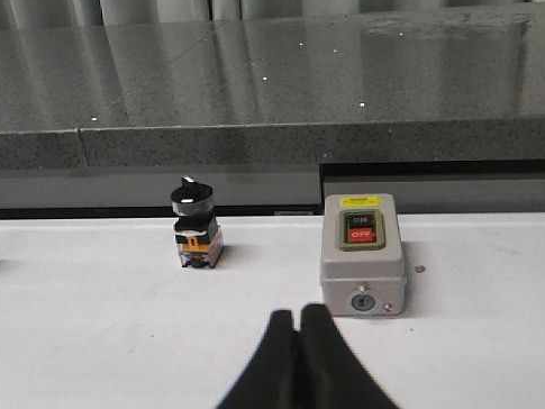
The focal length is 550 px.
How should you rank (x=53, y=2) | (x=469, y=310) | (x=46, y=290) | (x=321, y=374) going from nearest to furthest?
(x=321, y=374) → (x=469, y=310) → (x=46, y=290) → (x=53, y=2)

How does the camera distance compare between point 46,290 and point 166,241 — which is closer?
point 46,290

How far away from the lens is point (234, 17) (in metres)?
1.060

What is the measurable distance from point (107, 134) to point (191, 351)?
23.3 centimetres

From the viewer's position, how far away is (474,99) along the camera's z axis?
1.666 ft

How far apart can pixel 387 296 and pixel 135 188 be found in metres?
0.290

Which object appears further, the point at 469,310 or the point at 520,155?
the point at 520,155

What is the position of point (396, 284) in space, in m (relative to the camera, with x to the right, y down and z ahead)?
(0.084, 0.055, 0.374)

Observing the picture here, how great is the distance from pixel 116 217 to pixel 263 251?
179 millimetres

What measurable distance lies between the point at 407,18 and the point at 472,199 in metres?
0.521

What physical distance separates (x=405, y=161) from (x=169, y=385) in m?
0.272

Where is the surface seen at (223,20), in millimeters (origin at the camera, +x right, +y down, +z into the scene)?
(-93, -346, 1047)

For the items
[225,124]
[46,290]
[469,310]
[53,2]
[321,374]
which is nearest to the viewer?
[321,374]

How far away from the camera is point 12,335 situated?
1.356ft

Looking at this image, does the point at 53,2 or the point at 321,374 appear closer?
the point at 321,374

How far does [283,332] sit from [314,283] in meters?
0.342

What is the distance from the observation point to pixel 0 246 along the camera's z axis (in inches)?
20.96

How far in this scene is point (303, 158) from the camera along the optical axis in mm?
500

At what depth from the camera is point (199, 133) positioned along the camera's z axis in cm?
50.2

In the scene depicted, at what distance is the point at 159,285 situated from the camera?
45.2 cm

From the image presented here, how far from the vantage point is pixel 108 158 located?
527mm

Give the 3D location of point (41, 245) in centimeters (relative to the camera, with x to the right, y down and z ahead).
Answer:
(-21.5, 3.8, 52.8)

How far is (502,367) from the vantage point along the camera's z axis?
34.0 centimetres
